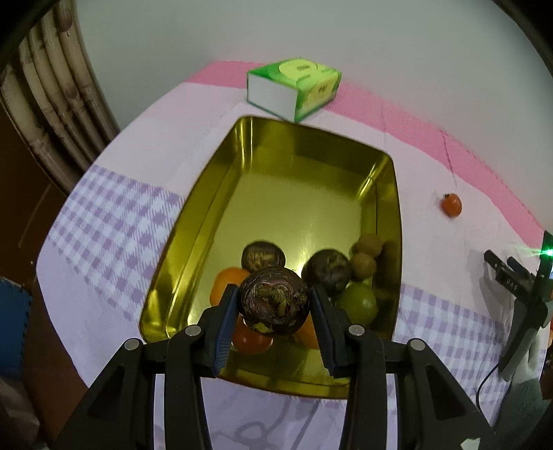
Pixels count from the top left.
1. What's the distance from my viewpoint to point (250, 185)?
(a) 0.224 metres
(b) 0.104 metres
a
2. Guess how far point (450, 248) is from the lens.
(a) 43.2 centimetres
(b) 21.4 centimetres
b
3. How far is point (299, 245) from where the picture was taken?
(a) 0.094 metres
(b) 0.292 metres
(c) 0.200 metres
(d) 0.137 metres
c
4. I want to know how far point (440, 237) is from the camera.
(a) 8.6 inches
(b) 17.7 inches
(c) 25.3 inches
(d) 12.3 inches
a
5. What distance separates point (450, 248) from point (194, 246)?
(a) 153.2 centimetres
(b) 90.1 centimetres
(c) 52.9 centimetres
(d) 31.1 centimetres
d
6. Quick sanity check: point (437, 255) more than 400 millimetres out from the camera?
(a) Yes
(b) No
b
